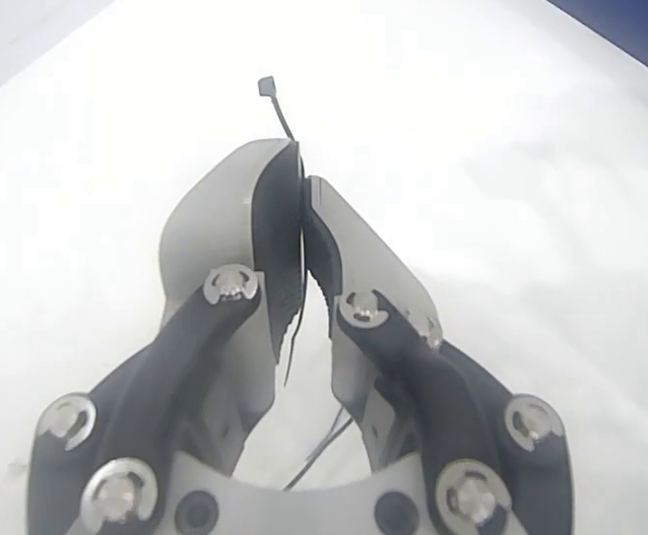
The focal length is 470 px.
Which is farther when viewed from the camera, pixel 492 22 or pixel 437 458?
pixel 492 22

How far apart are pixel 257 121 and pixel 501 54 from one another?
0.648 feet

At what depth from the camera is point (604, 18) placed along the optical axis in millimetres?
417

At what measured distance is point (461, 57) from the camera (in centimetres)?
33.9

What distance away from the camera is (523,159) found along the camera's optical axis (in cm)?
32.6

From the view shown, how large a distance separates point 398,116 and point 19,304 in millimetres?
263

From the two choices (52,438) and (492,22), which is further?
(492,22)

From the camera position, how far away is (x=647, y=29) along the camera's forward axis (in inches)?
15.84

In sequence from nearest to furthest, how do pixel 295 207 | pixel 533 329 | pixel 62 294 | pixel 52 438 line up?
pixel 52 438, pixel 295 207, pixel 62 294, pixel 533 329

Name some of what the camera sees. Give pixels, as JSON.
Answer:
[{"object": "zip tie", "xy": [283, 117]}]

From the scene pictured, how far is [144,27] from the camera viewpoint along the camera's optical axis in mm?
305

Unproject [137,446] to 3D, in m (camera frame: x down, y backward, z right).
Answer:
(0.024, -0.067, -0.025)

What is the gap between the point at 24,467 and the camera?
0.804ft

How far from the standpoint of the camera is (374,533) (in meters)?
0.067

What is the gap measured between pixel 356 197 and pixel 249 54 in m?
0.128

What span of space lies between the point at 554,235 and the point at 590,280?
3.5 cm

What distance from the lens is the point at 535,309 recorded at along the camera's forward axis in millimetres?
302

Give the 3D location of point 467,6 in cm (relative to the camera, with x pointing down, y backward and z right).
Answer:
(-20.7, -35.1, 11.6)
